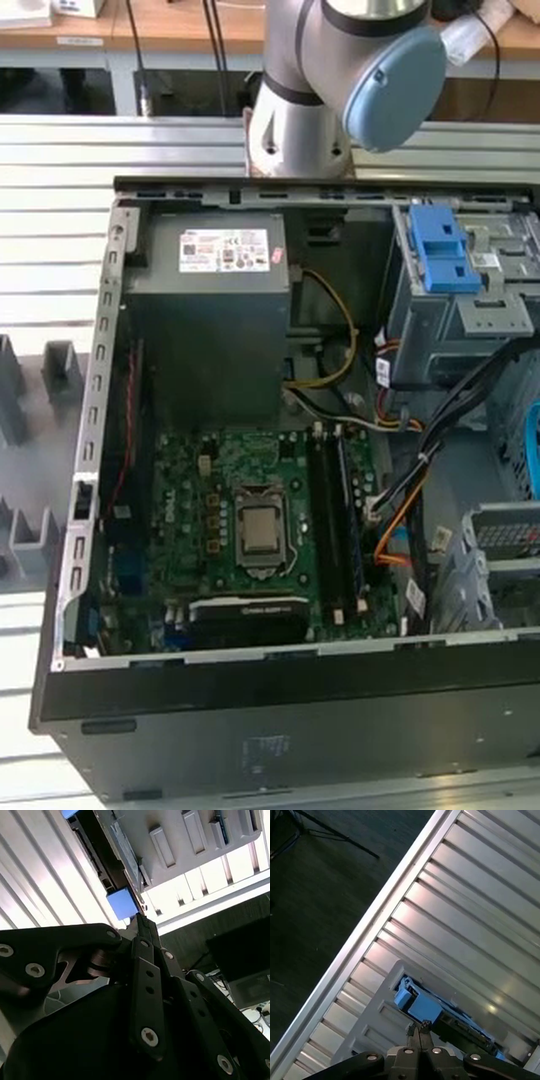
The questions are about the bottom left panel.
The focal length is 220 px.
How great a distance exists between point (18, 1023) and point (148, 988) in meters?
0.045

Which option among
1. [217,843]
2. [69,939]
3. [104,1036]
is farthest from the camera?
[217,843]

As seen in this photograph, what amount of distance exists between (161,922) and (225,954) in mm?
928

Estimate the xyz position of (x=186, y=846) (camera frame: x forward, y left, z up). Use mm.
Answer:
(309, -71, 137)

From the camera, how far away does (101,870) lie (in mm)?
186

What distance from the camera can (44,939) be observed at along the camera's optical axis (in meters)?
0.087

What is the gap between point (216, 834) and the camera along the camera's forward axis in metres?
0.288

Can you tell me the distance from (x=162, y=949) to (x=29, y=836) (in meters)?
0.293

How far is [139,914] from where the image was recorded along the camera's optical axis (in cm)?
16.3

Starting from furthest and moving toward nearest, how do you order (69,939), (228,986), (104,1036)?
(228,986)
(69,939)
(104,1036)

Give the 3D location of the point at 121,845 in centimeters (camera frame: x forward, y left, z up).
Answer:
(22.0, 1.3, 9.9)

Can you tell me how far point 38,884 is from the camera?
1.136ft

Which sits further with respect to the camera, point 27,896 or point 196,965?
point 196,965

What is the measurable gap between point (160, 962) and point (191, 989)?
0.026m

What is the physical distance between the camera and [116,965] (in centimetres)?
11.0

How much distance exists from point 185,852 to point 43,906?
23.9 centimetres

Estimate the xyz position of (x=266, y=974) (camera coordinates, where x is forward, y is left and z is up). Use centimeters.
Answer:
(100.5, -58.5, -13.1)

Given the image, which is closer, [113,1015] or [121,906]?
[113,1015]

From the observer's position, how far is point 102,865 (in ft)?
0.602

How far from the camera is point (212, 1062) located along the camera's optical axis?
0.065 m

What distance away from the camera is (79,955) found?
0.323 feet

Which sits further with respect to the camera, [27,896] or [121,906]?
[27,896]

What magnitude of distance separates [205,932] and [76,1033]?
134.5cm
